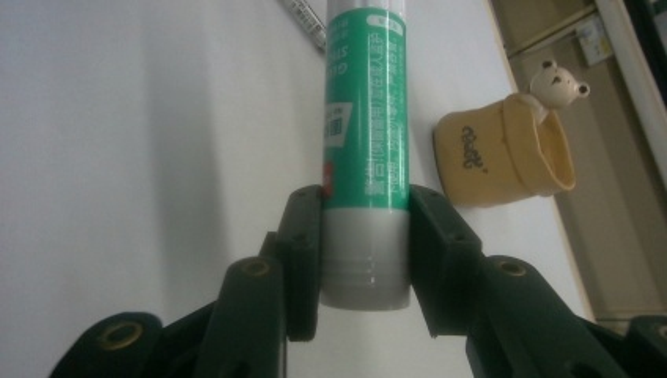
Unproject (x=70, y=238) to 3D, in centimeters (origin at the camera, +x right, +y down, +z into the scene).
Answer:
(-8.9, 1.7, 11.4)

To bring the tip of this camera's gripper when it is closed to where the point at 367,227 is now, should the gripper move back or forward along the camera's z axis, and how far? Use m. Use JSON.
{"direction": "back", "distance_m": 0.038}

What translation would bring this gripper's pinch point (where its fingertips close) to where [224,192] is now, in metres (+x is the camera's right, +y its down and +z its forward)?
(-0.058, -0.005, 0.042)

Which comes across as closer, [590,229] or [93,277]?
[93,277]

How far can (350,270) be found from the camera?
73 mm

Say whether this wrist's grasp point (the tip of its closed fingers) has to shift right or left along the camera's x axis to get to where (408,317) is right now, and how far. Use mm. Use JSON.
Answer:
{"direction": "right", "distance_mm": 37}

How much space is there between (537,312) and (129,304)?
0.13m

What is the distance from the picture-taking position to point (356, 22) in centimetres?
8.3

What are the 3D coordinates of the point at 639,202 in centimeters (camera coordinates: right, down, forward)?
(116.3, 5.0, 128.7)

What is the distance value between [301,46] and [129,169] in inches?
5.08

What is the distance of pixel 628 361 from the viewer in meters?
0.05

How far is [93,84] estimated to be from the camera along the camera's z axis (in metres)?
0.13

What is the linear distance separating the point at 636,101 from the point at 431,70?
4.505ft

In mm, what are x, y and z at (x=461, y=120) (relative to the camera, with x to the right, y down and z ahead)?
(99, -53, 263)

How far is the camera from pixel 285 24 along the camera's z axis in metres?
0.21

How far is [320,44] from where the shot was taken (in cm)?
21.9

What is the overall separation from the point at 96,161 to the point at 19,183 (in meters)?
0.02

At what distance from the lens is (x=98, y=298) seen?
115 millimetres

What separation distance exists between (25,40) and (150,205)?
7.2cm

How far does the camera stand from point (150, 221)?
0.13m

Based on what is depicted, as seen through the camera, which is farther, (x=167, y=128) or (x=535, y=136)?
(x=535, y=136)

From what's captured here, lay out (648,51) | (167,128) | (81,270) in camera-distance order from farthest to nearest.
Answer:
(648,51) > (167,128) > (81,270)

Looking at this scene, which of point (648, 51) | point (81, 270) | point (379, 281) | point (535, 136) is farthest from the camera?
point (648, 51)

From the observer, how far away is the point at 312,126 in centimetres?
20.0

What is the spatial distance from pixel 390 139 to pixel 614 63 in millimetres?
1667

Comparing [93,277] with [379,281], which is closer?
[379,281]

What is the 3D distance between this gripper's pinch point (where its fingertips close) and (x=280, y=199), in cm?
7.0
